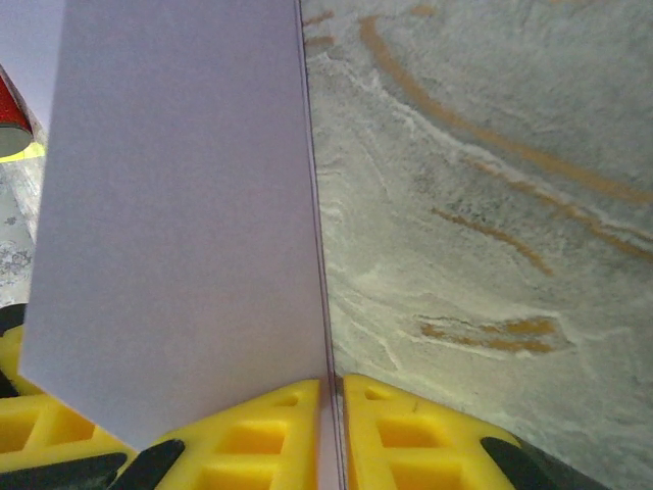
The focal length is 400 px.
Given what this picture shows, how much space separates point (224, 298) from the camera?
77 millimetres

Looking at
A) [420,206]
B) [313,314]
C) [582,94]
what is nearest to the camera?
[582,94]

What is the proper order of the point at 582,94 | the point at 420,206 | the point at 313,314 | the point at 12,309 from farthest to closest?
the point at 12,309 → the point at 313,314 → the point at 420,206 → the point at 582,94

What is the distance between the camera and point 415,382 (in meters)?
0.077

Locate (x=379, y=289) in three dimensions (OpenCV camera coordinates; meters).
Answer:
(0.010, 0.008, 0.075)

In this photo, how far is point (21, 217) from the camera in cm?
57.5

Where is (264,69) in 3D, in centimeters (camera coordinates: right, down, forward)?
(-1.1, -3.1, 6.9)

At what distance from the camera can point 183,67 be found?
2.64 inches

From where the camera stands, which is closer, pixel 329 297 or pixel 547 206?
pixel 547 206

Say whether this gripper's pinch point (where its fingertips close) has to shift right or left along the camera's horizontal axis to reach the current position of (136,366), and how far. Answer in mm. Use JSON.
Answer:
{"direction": "left", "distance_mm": 36}

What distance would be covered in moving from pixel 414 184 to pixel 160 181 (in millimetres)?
43

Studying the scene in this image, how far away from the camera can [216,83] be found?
0.069 meters

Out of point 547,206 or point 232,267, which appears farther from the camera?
point 232,267

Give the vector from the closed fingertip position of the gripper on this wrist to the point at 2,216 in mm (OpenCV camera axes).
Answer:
(-463, -76, 466)

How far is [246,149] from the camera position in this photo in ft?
0.238

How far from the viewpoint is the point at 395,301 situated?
7.4 cm

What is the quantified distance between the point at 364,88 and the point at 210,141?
28mm

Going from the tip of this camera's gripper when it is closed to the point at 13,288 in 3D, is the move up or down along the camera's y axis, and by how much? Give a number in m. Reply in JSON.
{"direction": "down", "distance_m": 0.029}

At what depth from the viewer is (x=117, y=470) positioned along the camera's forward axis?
0.071 metres

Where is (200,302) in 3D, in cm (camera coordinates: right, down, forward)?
(-2.4, 1.1, 7.6)

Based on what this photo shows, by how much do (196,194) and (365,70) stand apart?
3.6 centimetres

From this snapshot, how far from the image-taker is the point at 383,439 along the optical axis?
0.068 metres

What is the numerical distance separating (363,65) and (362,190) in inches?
0.79

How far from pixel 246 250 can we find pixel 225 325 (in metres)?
0.015

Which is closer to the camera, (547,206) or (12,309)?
(547,206)

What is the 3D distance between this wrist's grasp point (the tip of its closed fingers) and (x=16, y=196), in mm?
619

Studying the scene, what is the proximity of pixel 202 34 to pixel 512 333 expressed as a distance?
2.71 inches
